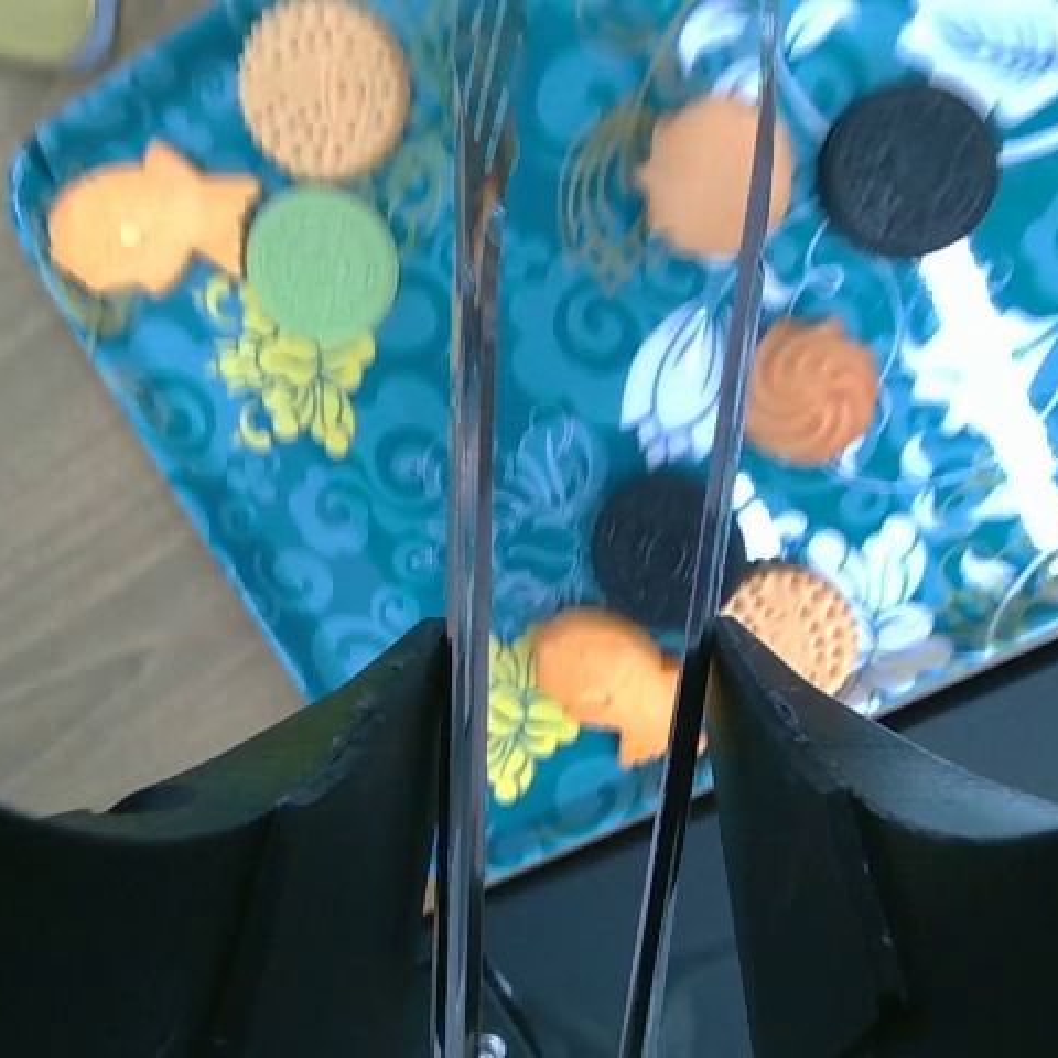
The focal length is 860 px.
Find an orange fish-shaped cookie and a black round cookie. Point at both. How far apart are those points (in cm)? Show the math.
Orange fish-shaped cookie: at (126, 225), depth ≈ 24.4 cm
Black round cookie: at (911, 159), depth ≈ 22.9 cm
Difference in the image plane ≈ 21.9 cm
Depth difference = 24.4 − 22.9 = 1.5 cm
Distance = √(difference in the image plane² + depth difference²) = √(21.9² + 1.5²) = 22.0 cm
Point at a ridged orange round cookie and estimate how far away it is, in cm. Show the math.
Location: (812, 402)
Opposite edges: (813, 325), (813, 463)
Apparent size = 463 − 325 = 138 px
Physical size ≈ 3.9 cm
Depth = focal length × physical size / apparent size = 860 × 3.9 / 138 = 24.3 cm
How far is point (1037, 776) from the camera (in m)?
0.28
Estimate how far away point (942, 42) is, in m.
0.23
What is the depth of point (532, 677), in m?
0.28
